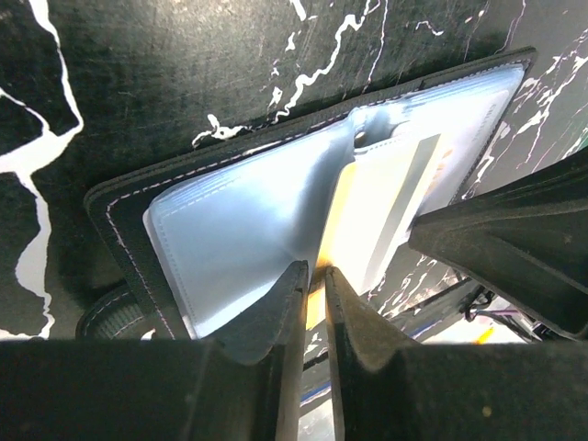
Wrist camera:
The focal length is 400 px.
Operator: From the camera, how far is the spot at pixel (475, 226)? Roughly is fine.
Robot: 17 cm
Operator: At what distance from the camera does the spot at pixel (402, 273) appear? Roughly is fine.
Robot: 26 cm
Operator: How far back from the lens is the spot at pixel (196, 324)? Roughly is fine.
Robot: 14 cm
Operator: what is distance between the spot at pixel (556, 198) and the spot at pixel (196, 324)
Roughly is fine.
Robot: 14 cm
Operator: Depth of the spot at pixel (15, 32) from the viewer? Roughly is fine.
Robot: 7 cm
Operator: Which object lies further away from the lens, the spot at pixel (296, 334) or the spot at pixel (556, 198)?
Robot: the spot at pixel (556, 198)
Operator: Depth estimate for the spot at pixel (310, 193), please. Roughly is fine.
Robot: 12 cm
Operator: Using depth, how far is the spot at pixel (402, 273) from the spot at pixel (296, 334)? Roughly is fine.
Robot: 18 cm
